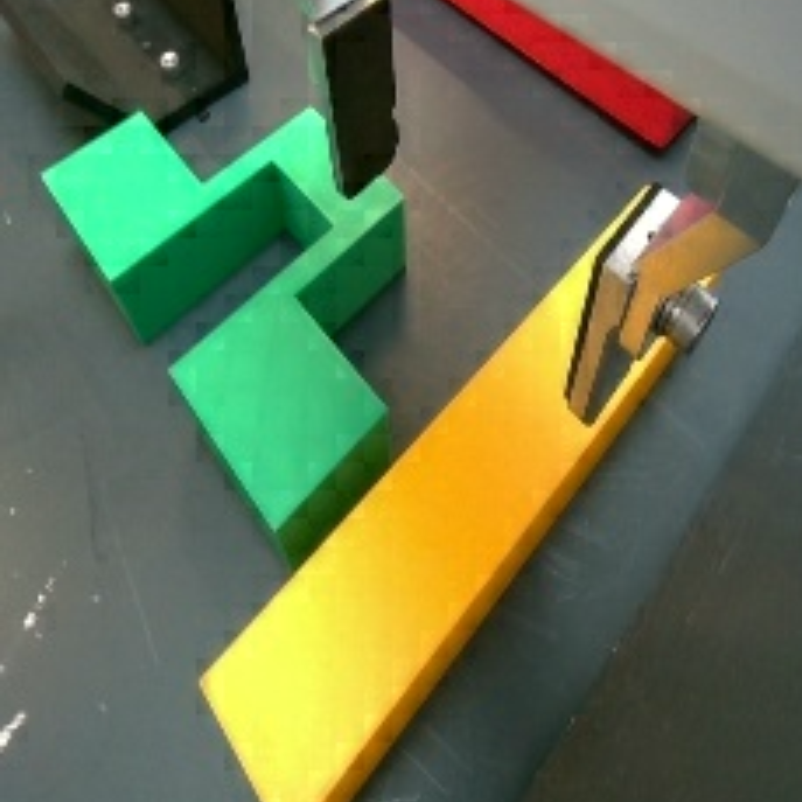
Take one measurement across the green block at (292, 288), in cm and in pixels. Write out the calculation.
True size ≈ 9.5 cm
Endpoints: (171, 368), (400, 218)
Size in pixels = √((400 − 171)² + (368 − 218)²) = 274 px
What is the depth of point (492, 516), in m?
0.15
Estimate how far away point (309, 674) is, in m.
0.14
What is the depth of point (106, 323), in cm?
22.6
